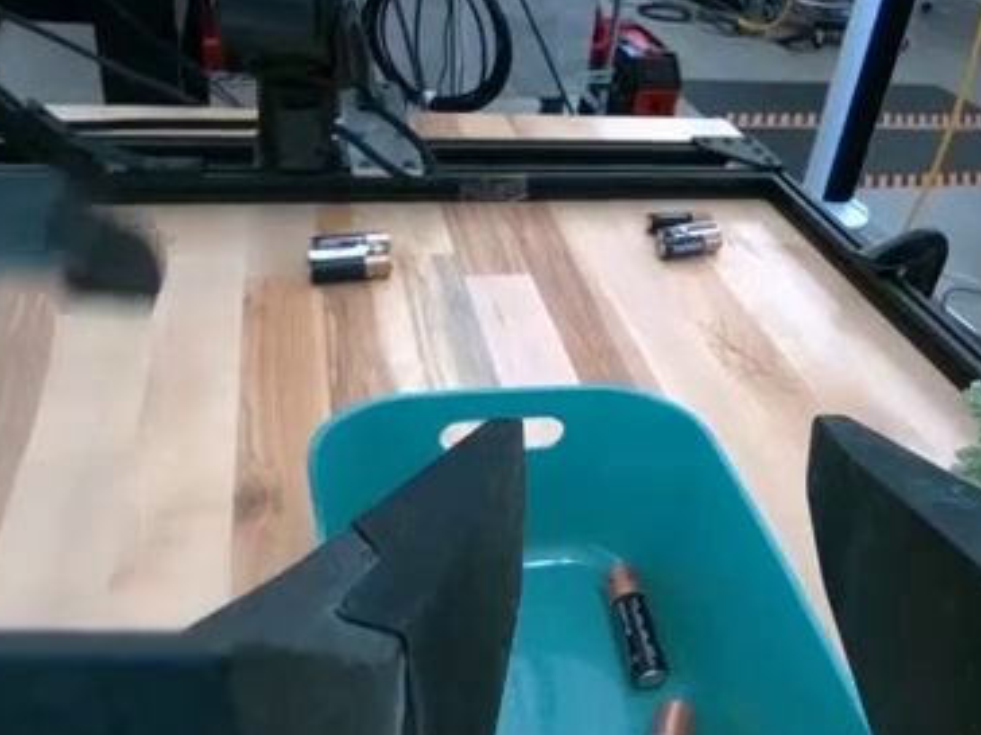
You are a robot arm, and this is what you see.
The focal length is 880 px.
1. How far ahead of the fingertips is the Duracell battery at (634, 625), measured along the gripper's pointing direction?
169 millimeters
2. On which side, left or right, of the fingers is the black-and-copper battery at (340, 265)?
left
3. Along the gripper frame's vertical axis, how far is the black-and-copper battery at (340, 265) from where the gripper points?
104 millimeters down
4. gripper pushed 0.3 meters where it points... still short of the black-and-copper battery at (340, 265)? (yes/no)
yes
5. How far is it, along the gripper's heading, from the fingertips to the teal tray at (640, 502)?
204 millimeters
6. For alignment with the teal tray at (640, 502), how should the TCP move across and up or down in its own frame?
14 millimeters right, 139 millimeters down
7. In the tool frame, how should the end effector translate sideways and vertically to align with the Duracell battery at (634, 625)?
11 millimeters right, 171 millimeters down
